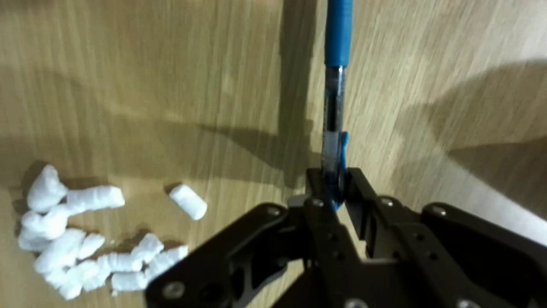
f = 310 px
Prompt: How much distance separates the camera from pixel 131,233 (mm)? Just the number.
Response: 208

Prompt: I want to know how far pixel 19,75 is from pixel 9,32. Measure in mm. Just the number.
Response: 21

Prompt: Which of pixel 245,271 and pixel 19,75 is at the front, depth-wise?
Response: pixel 245,271

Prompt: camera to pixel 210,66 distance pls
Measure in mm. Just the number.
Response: 160

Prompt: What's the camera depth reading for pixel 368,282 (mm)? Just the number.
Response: 78

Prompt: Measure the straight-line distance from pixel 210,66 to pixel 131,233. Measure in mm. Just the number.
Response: 125

